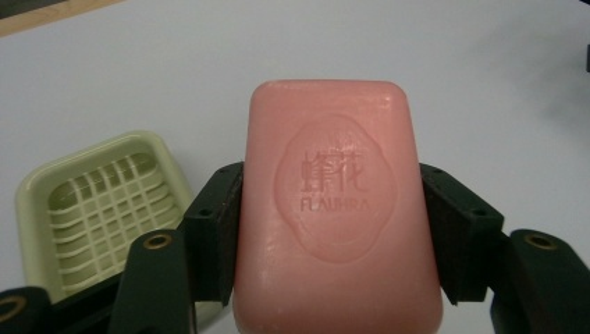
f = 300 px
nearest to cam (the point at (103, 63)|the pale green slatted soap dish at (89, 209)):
The pale green slatted soap dish at (89, 209)
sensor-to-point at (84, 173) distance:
7.5 inches
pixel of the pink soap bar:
(337, 209)
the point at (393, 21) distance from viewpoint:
12.7 inches
